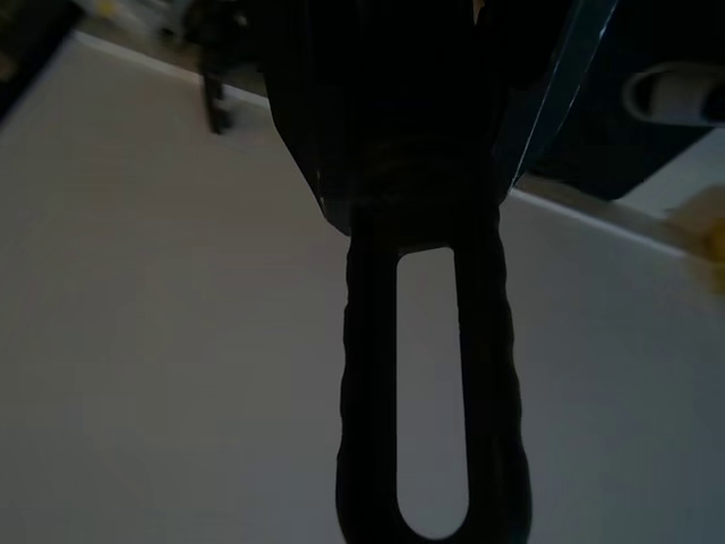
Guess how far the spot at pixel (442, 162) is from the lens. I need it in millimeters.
I'd estimate 67 millimeters.
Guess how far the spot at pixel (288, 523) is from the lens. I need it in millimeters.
I'd estimate 350 millimeters.
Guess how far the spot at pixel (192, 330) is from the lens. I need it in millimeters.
I'd estimate 394 millimeters.
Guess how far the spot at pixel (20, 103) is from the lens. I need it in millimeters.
I'd estimate 431 millimeters.
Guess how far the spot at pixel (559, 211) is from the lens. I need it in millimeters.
I'd estimate 651 millimeters.
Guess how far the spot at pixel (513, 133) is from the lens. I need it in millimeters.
I'd estimate 67 millimeters.
